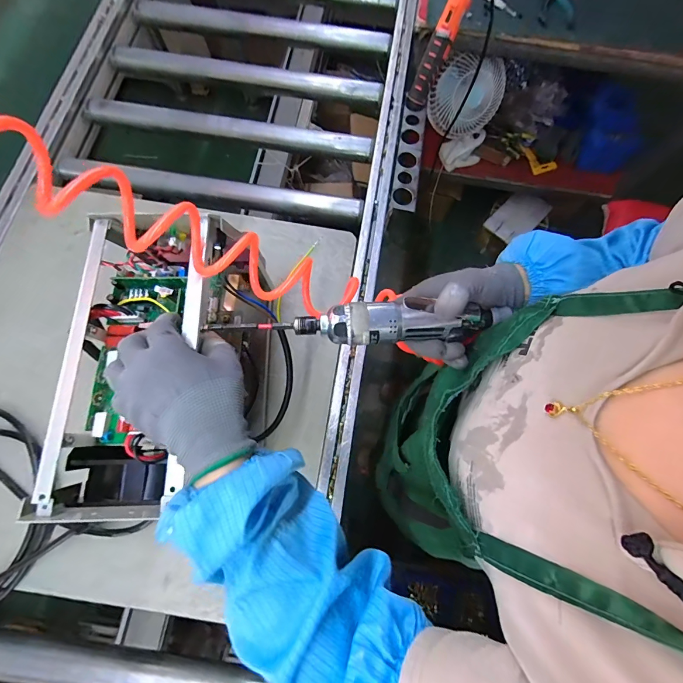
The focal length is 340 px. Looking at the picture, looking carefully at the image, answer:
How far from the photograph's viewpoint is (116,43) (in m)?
0.770

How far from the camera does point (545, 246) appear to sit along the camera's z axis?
1.128 ft

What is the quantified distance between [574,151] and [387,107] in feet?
2.557

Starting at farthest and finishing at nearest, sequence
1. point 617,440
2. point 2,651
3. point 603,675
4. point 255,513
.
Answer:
point 2,651, point 255,513, point 617,440, point 603,675

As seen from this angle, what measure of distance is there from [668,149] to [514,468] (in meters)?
1.283

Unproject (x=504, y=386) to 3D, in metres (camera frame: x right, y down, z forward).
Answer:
(0.124, 0.033, 0.257)

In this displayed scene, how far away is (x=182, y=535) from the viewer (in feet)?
0.714

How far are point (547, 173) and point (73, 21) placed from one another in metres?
1.322

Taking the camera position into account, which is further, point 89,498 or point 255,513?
point 89,498

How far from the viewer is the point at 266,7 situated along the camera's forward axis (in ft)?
3.063

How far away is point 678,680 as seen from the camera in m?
0.131

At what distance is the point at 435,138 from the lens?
1.020m

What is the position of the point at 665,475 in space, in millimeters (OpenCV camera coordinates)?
(152, 62, 159)

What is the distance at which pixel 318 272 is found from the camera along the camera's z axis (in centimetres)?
59.8

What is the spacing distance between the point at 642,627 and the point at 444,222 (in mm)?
1492

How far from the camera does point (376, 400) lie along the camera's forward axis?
1252 mm

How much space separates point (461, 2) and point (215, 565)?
0.890 m

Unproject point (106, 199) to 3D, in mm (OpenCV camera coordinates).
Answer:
(-424, -260, 631)

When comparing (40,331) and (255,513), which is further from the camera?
(40,331)

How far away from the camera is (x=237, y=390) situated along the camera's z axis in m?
0.277

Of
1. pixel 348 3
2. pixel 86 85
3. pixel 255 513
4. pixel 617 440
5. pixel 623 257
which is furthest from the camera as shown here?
pixel 348 3

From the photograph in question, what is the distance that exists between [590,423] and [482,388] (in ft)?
0.300

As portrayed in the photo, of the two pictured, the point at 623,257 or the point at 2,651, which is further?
the point at 2,651
